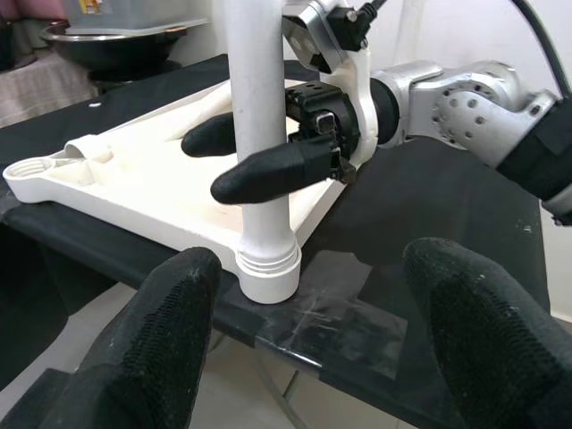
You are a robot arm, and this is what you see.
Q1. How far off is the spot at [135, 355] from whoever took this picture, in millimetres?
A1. 61mm

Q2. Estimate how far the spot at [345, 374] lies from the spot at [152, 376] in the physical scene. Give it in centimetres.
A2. 22.6cm

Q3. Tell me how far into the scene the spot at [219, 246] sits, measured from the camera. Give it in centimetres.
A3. 32.8cm

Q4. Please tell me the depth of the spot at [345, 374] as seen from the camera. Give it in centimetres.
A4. 26.0cm

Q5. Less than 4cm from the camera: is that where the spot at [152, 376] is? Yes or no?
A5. No

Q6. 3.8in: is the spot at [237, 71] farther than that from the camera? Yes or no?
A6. Yes

